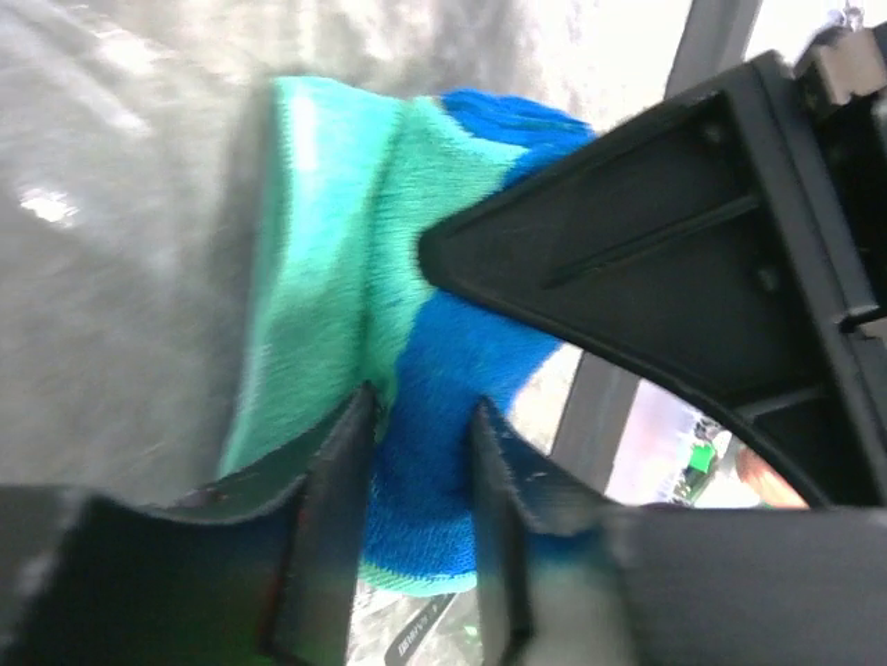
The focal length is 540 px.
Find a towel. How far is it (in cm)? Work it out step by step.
Pixel: (367, 167)
Endpoints: (360, 575), (434, 99)
Size in pixels = sqrt((434 - 360)**2 + (575 - 99)**2) = 482 px
Real size ~ 12.4 cm
Depth = focal length * real size / size in pixels = 540 * 12.4 / 482 = 13.9 cm
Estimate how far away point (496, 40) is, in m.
0.165
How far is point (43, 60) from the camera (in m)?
0.082
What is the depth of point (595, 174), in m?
0.120
